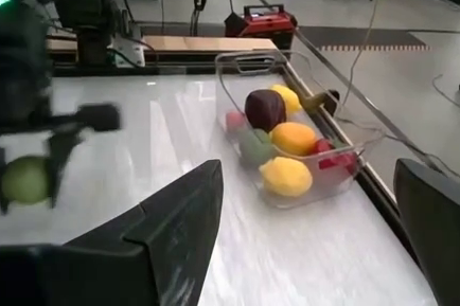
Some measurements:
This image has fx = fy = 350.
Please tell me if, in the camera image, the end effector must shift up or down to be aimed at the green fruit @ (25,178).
down
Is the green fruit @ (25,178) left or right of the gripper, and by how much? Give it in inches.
left: 9.9 in
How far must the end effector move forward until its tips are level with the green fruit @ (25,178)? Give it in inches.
7.5 in
